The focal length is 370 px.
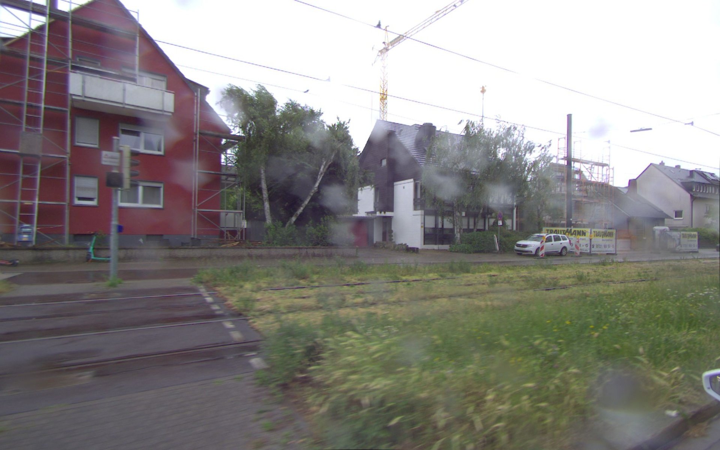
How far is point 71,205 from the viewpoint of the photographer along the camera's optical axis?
679 inches

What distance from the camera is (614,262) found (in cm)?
1785

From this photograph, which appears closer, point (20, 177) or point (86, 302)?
point (20, 177)

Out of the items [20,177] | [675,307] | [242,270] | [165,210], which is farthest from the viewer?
[165,210]

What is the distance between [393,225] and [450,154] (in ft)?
33.7

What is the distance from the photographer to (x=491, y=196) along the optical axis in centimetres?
3002

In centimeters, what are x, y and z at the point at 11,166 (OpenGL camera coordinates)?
(-1529, 256, -1606)

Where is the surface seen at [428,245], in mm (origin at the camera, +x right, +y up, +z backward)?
(5568, -1403, -31158)

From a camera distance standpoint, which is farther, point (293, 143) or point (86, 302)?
point (293, 143)

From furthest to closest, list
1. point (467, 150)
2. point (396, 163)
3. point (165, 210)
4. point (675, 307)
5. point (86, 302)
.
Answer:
point (396, 163)
point (467, 150)
point (165, 210)
point (86, 302)
point (675, 307)

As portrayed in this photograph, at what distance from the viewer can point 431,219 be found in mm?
31420

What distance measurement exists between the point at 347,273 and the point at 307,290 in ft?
9.01

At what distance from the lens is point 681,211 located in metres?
52.9

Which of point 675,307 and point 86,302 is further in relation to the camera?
point 86,302

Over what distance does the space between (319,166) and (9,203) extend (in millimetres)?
14000

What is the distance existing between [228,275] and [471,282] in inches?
266

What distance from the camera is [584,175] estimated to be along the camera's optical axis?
42.0 meters

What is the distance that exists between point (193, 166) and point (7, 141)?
742cm

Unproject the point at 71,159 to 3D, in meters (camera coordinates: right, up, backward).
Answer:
(-13.62, 3.04, -17.29)

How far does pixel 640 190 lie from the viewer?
57.6 m

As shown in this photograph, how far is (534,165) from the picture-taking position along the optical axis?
31.3 metres

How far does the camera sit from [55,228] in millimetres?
16925

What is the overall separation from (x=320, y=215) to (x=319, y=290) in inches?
505
